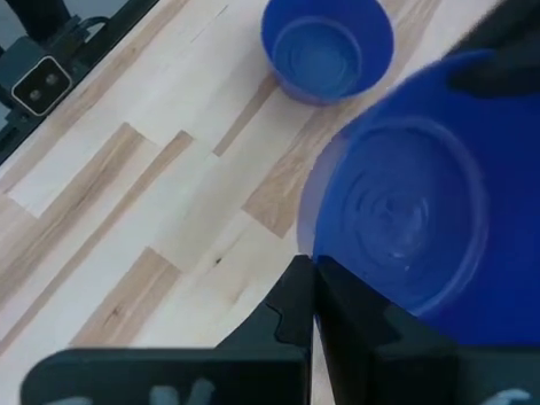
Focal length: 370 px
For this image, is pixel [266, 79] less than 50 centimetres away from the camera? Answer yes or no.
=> yes
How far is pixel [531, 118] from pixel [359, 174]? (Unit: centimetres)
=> 6.3
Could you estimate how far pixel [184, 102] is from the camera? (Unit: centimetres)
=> 33.9
